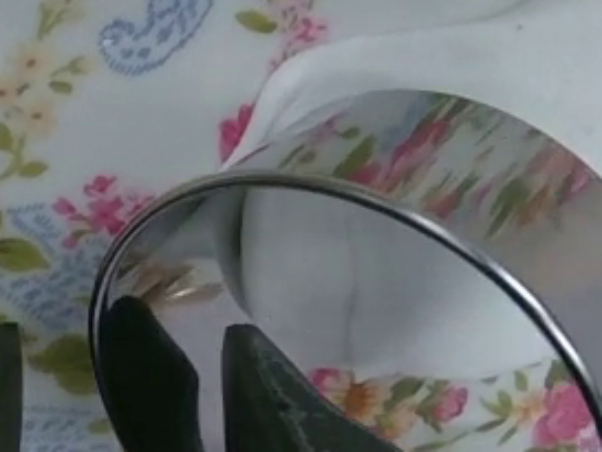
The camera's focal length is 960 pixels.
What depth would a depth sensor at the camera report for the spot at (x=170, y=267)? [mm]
156 mm
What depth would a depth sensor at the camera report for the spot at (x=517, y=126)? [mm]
157 mm
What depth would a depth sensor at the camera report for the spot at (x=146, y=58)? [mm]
142 mm
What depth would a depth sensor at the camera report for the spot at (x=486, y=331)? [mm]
179 mm
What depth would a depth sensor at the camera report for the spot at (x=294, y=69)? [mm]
152 mm
